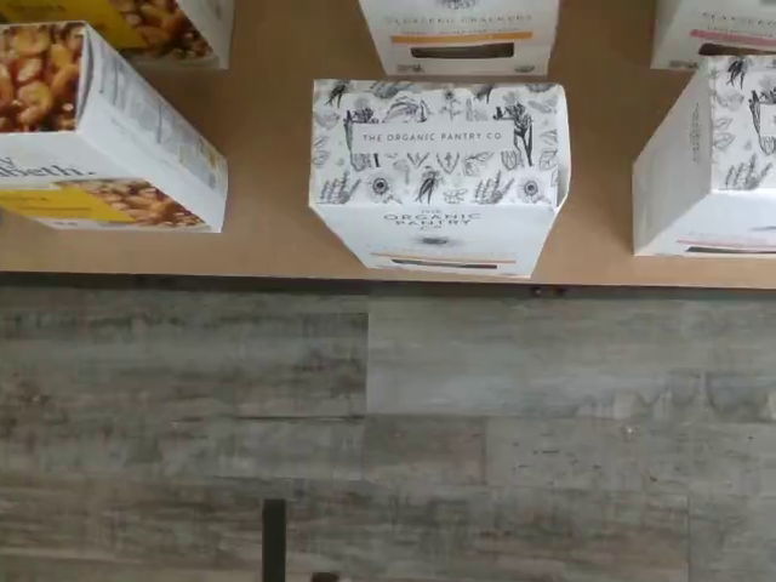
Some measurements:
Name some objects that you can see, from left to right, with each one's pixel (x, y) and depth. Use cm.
- white patterned cracker box: [86, 142], 36.5 cm
- white patterned cracker box: [410, 36], 48.1 cm
- white patterned cracker box: [427, 177], 34.5 cm
- white patterned cracker box: [705, 183], 34.4 cm

